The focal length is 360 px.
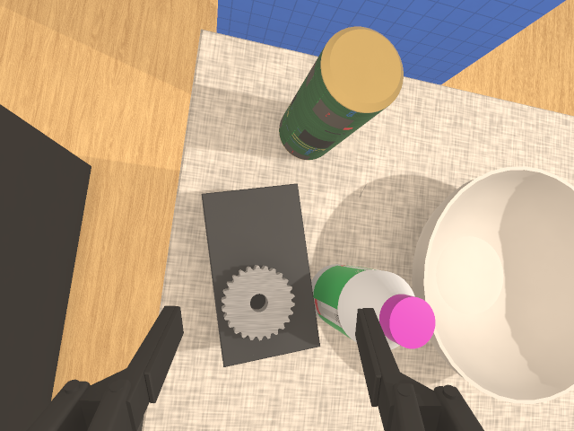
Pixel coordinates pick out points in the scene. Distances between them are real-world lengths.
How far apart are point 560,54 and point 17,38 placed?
211.0 cm

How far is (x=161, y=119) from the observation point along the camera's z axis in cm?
121.9

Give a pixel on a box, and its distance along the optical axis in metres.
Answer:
[260, 242], 0.270 metres

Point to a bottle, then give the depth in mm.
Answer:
(377, 293), 236 mm

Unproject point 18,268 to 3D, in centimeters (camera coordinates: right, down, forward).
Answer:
(-58.0, 11.3, 78.7)

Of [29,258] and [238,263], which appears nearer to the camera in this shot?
[238,263]

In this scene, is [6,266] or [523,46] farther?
[523,46]

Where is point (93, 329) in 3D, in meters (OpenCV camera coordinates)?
(-0.597, 0.351, 1.127)

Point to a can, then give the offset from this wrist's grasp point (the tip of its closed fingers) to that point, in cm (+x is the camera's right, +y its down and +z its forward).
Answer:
(342, 92), offset (4.0, -11.9, 4.2)

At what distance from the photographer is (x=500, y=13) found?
0.667m

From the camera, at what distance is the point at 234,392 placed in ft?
1.026

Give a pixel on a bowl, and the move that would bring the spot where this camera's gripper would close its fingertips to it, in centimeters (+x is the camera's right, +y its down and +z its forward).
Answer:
(503, 283), offset (23.1, 2.1, 20.6)

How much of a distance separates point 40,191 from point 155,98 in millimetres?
523

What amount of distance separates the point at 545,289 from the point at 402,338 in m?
0.242

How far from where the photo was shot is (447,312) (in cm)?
35.7

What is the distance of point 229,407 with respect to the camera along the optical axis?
31.1 centimetres

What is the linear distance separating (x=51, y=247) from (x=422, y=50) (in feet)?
3.355

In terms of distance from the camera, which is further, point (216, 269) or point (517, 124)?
point (517, 124)

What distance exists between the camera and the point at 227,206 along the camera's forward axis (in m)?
0.267

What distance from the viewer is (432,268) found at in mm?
357

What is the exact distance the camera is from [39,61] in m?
1.152

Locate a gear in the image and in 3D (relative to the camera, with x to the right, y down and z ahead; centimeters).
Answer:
(265, 315), at (-1.5, 7.0, 25.6)
